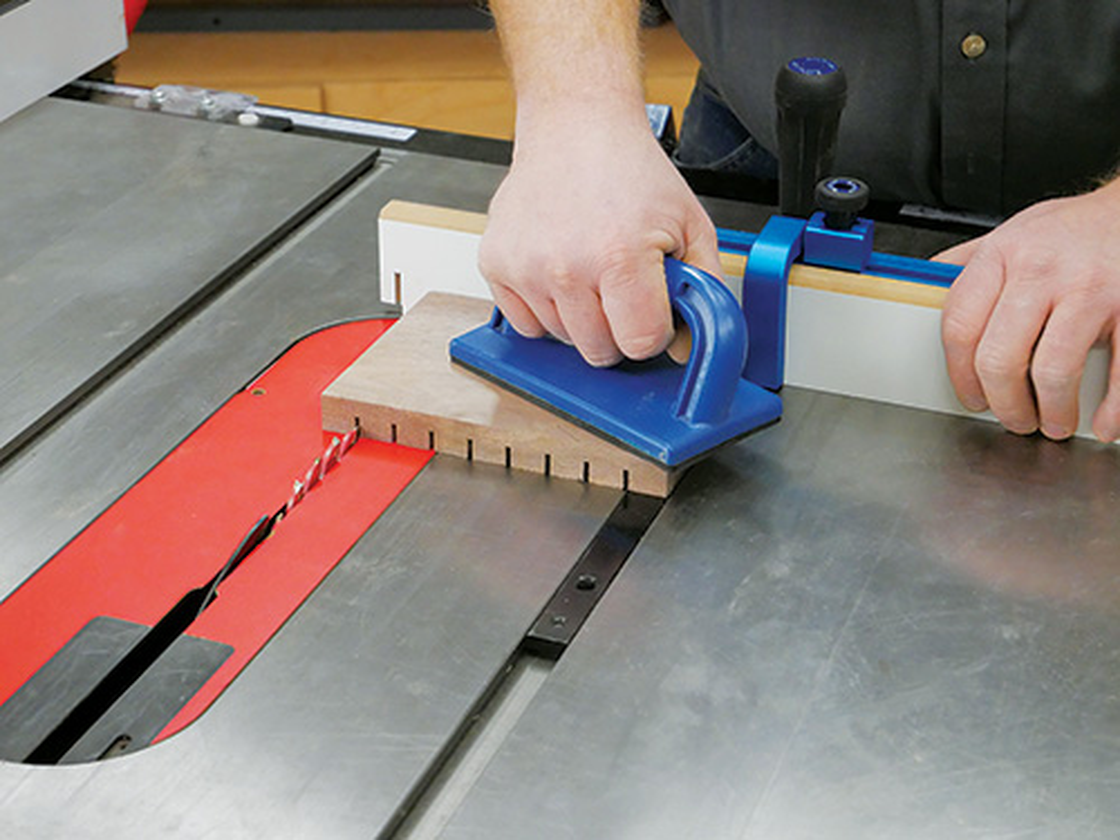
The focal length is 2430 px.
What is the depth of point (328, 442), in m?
1.249
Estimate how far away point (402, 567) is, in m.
1.156
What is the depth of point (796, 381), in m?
1.302
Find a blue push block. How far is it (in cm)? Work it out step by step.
Position in the image: (644, 386)
Edges: (451, 357), (780, 399)
Span in pixels = √((780 − 451)² + (399 − 357)²) = 332 px
Physical span ≈ 16.5 cm
Depth = focal length × physical span ÷ span in pixels = 2430 × 16.5 ÷ 332 = 120.8 cm
